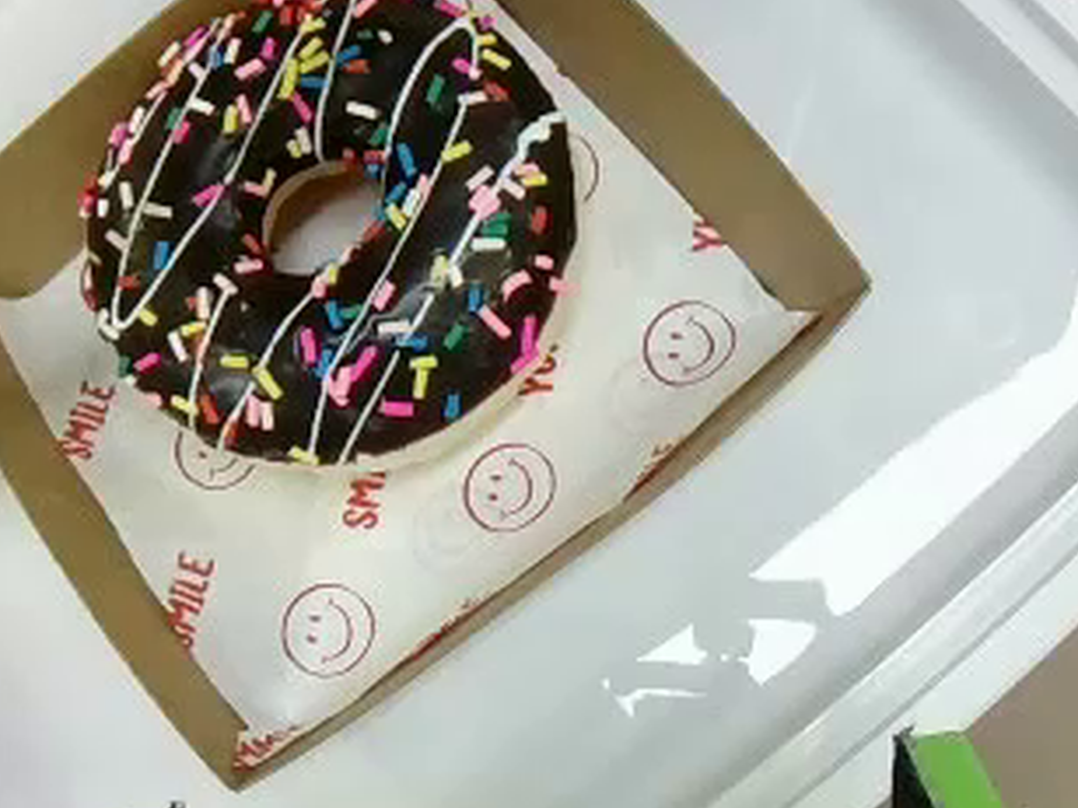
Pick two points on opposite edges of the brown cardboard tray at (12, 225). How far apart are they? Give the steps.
True span ≈ 14.9 cm
Edge pixels: (48, 538), (672, 47)
Span in pixels = sqrt((672 - 48)^2 + (538 - 47)^2) = 794 px
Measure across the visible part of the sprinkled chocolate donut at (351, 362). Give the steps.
True span ≈ 8.9 cm
Edge pixels: (89, 222), (572, 222)
Span in pixels = 572 - 89 = 483 px
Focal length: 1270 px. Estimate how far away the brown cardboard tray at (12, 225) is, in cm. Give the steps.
Distance from the camera = focal length * true span / span in pixels = 1270 * 14.9 / 794 = 23.8 cm
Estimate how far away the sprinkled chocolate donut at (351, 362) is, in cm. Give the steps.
Distance from the camera = focal length * true span / span in pixels = 1270 * 8.9 / 483 = 23.4 cm
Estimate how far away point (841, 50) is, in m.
0.244
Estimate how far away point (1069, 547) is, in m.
0.207
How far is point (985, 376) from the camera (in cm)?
23.1
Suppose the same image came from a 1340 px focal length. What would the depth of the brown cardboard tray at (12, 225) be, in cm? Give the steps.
Distance from the camera = focal length * true span / span in pixels = 1340 * 14.9 / 794 = 25.1 cm
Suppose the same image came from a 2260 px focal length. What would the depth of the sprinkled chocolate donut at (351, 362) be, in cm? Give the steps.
Distance from the camera = focal length * true span / span in pixels = 2260 * 8.9 / 483 = 41.6 cm
